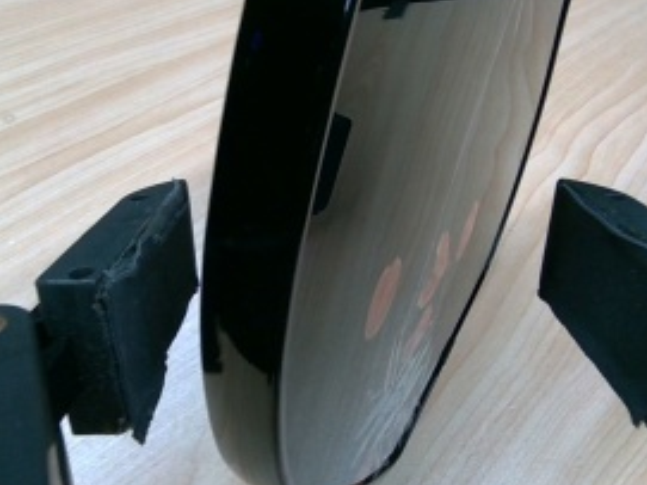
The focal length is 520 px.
Tell me the distance from the camera to the spot at pixel (586,65). No need to be exact. Reply in plain English.
Measured from the camera, the spot at pixel (586,65) is 0.36 m away.

Between the spot at pixel (225,37) and the spot at pixel (454,476), which is further from where the shot was taken? Reply in plain English.
Out of the spot at pixel (454,476) and the spot at pixel (225,37), the one further from the camera is the spot at pixel (225,37).

From the viewpoint of this shot, is the spot at pixel (476,445) under 0.4 m away? True or false?
True.

How far does the camera sit from the spot at pixel (521,421)? No need to be exact. Reply in plain English.
Along the camera's viewing axis, the spot at pixel (521,421) is 0.20 m out.

Where along the depth axis is the spot at pixel (519,285), counting from the camera? No need to be exact. Reply in plain English.
Judging by eye, the spot at pixel (519,285) is 0.24 m from the camera.

